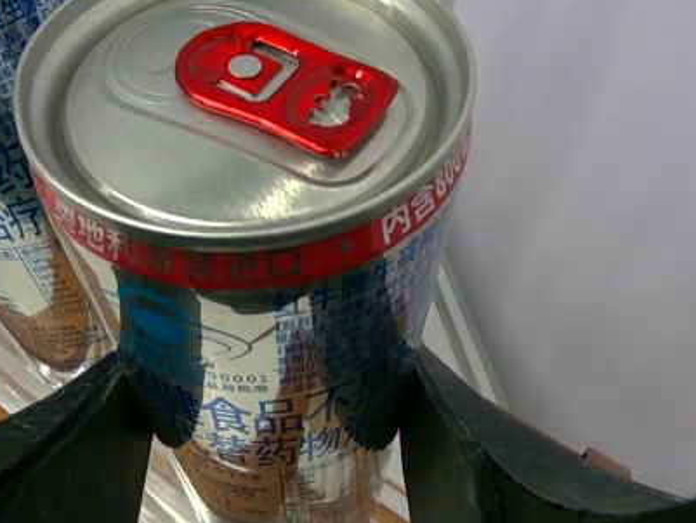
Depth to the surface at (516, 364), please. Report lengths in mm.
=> 538
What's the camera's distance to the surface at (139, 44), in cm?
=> 8.1
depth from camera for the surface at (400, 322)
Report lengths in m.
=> 0.091
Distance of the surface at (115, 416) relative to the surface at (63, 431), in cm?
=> 2.1
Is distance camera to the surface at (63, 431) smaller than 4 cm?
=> No
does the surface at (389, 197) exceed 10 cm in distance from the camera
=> No
